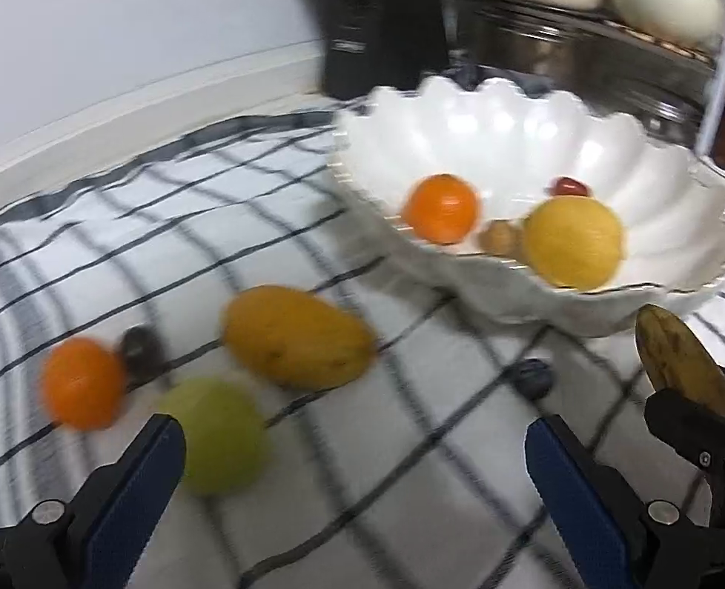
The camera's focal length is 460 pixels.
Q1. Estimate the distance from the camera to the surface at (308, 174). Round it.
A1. About 0.37m

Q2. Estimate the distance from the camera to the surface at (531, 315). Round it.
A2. About 0.21m

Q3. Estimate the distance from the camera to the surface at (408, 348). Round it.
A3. About 0.24m

